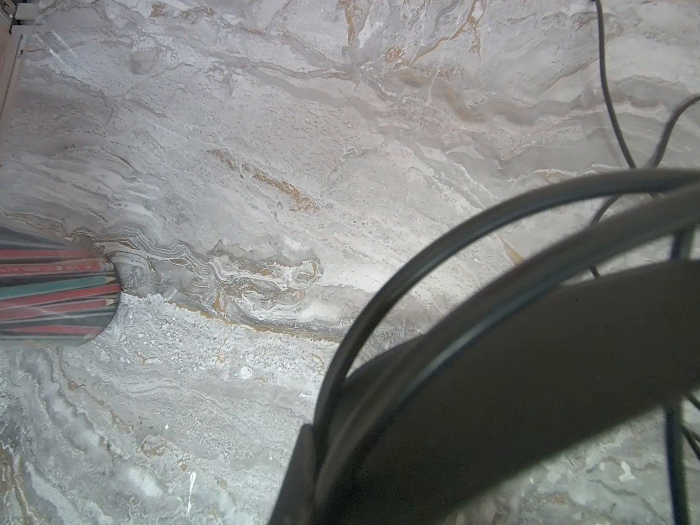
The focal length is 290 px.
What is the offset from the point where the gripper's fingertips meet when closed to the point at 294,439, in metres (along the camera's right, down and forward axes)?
(-0.037, 0.084, 0.146)

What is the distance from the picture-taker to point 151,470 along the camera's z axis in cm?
22.3

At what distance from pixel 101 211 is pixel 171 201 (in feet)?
0.222

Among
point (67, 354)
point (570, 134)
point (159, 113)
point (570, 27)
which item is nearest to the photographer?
point (67, 354)

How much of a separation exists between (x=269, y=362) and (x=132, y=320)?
0.423 ft

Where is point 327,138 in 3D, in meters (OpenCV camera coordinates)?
(-0.024, -0.115, 0.296)

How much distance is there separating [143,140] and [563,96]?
0.426m

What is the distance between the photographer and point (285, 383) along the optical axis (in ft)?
0.808

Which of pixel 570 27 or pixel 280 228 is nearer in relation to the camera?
pixel 280 228

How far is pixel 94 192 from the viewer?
0.874ft

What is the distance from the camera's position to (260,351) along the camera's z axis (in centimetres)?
25.0

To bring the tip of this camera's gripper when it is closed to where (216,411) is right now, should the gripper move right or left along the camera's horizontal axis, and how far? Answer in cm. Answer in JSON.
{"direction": "left", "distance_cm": 10.3}

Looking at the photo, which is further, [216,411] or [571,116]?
[571,116]

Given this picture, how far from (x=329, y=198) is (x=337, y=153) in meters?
0.045

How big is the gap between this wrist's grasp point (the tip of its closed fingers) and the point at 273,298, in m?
0.179

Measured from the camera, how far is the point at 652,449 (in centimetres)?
26.1

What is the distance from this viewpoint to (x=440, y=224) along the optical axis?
0.287 metres

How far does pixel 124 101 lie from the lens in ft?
0.946

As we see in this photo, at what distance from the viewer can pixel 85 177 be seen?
0.269 metres

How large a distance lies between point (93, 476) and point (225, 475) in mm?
109

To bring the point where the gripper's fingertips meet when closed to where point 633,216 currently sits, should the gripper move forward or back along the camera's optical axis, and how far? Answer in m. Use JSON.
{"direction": "back", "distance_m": 0.042}

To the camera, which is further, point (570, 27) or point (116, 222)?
point (570, 27)

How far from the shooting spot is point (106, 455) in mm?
222

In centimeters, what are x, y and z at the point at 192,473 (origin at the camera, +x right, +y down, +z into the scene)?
(-12.9, 16.2, 22.6)

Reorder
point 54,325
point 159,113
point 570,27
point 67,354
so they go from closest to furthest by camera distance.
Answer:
1. point 54,325
2. point 67,354
3. point 159,113
4. point 570,27

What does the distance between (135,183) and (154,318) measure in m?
0.126

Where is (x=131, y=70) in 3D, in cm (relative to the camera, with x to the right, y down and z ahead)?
(-23.2, -19.0, 29.6)
